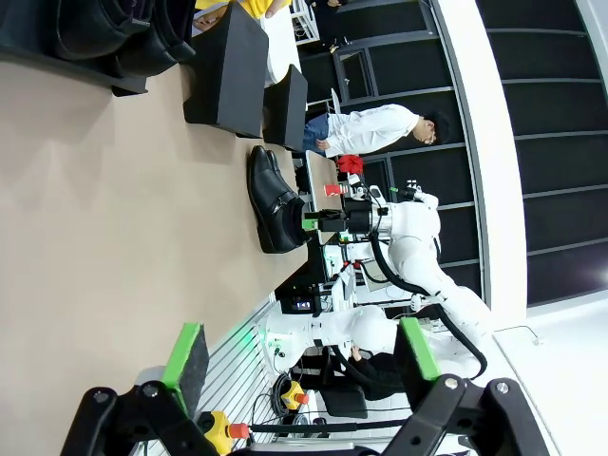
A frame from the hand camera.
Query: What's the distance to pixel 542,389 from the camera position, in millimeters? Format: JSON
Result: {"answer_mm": 2575}
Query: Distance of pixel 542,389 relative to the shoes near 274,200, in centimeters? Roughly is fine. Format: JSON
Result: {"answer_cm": 342}
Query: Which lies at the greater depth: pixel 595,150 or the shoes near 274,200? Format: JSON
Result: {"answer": "pixel 595,150"}
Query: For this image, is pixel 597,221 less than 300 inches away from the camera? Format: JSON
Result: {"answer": true}
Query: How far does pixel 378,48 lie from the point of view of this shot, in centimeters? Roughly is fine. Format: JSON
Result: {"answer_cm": 436}
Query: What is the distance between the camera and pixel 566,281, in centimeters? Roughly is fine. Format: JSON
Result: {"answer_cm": 376}
